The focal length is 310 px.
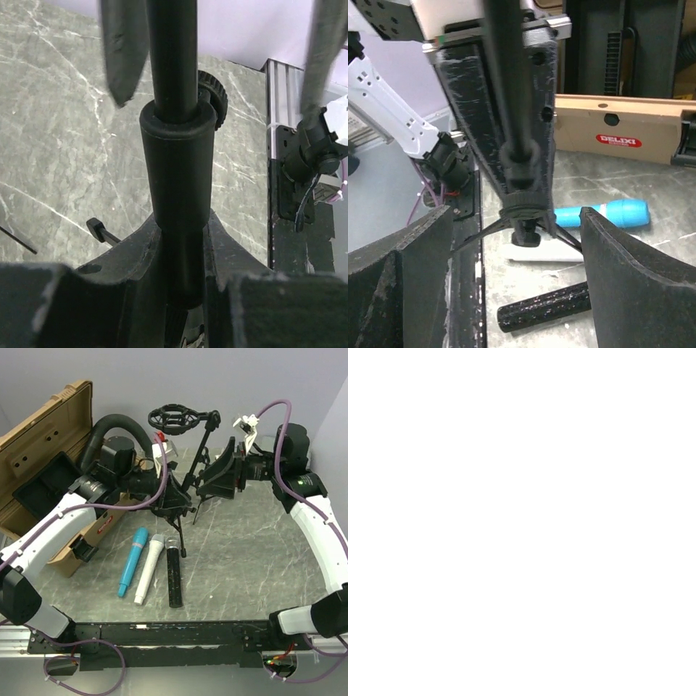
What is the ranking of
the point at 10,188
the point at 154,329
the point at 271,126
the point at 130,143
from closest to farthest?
the point at 154,329 < the point at 10,188 < the point at 130,143 < the point at 271,126

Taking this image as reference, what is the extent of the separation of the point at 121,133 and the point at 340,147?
345 mm

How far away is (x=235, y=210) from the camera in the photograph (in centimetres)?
51.6

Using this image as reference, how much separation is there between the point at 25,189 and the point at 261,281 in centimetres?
47.6

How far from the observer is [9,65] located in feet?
1.790

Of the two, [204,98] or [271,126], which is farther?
[271,126]

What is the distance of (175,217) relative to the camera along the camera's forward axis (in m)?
0.091

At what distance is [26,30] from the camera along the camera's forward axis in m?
0.588

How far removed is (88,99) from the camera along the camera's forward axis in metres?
0.550

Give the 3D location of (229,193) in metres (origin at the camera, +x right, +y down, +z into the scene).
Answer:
(0.095, 0.034, 0.528)

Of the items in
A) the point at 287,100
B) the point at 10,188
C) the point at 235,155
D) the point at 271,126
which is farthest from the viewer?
the point at 287,100

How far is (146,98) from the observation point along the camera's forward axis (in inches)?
22.85

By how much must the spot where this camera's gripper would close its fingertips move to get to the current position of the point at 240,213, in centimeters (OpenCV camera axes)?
(10.6, 4.8, 36.7)

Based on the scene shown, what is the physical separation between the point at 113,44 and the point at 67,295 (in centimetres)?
8.7

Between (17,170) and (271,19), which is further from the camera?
(271,19)

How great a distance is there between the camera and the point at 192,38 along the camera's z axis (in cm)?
6.2

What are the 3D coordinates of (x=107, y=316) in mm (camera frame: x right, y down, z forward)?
(-11, 23, 52)

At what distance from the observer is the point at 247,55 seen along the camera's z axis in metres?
0.711

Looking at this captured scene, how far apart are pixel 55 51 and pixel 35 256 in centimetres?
36.8

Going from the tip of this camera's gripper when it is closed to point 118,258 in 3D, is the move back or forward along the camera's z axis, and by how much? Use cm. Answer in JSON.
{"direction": "back", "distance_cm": 6.4}

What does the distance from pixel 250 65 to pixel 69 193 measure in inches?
20.27

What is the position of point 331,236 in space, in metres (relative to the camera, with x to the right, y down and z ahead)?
(0.278, 0.111, 0.529)

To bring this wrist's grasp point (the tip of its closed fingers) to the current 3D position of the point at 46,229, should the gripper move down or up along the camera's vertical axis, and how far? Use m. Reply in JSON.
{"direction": "down", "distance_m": 0.057}

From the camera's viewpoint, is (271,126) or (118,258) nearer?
(118,258)

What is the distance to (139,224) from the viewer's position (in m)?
0.470

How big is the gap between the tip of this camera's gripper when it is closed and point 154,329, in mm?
71

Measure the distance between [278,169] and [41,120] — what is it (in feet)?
1.347
